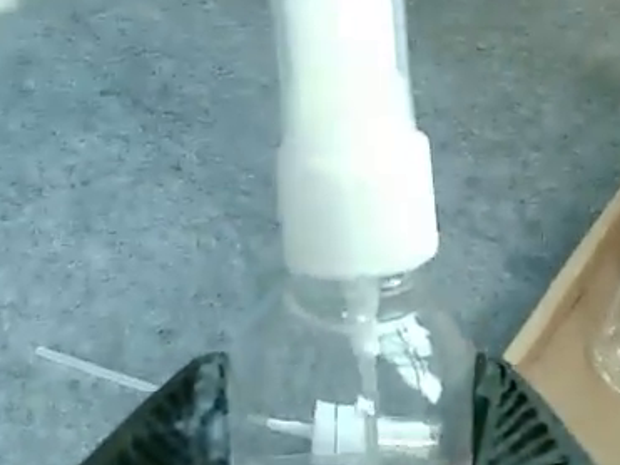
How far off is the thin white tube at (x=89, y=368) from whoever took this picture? Around 10.4 in.
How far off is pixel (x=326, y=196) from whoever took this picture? Around 4.5 in.
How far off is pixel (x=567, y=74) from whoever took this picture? Around 15.6 in.
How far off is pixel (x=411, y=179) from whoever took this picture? Around 4.5 in.
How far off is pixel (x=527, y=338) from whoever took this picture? Around 9.0 in.
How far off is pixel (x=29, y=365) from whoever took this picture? Around 10.6 in.
